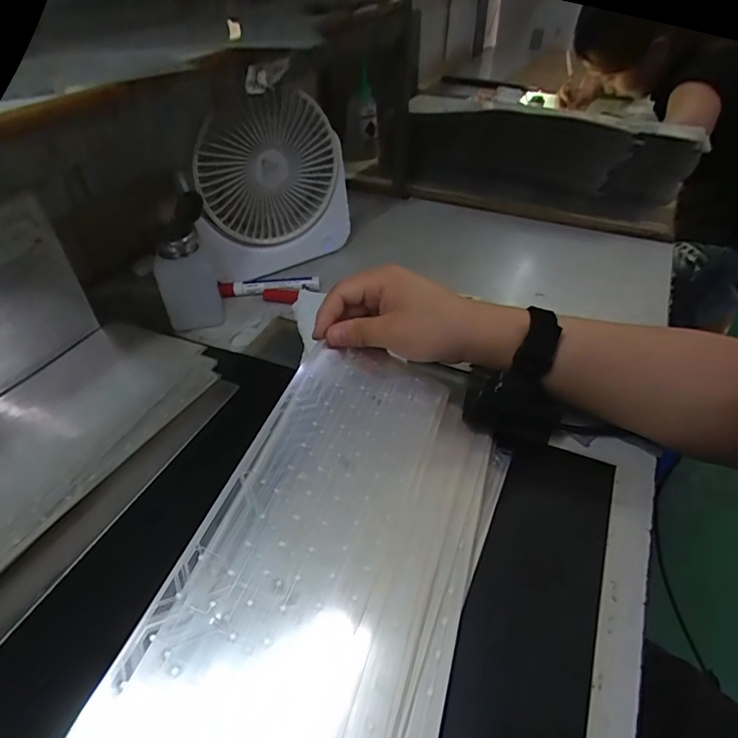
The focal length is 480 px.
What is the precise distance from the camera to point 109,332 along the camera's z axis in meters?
0.49

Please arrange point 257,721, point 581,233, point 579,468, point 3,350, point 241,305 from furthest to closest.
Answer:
1. point 581,233
2. point 241,305
3. point 3,350
4. point 579,468
5. point 257,721

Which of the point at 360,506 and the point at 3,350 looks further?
the point at 3,350

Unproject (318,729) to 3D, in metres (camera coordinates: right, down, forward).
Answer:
(-0.025, 0.179, 0.239)

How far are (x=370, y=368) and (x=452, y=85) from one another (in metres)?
1.45

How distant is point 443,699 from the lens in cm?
25.2

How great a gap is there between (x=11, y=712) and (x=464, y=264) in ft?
2.20

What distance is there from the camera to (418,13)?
1221 millimetres

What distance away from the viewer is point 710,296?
42.67 inches

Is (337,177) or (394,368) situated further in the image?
(337,177)

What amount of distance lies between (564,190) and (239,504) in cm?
64.9

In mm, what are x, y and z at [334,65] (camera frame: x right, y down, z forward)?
(-57, -506, 802)

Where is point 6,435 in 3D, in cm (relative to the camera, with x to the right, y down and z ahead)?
(-28.6, 5.3, 38.0)

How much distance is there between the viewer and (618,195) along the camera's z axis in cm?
69.8

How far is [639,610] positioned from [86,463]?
0.39 meters

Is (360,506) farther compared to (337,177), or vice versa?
(337,177)

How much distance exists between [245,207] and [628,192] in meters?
0.54

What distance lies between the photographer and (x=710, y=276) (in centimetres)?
107.5

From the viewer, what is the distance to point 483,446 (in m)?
0.38

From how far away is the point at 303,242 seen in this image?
23.58 inches

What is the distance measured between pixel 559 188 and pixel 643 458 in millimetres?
480

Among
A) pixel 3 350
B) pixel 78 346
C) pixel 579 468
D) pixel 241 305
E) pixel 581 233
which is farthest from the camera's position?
pixel 581 233

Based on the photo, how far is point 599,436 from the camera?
1.294ft
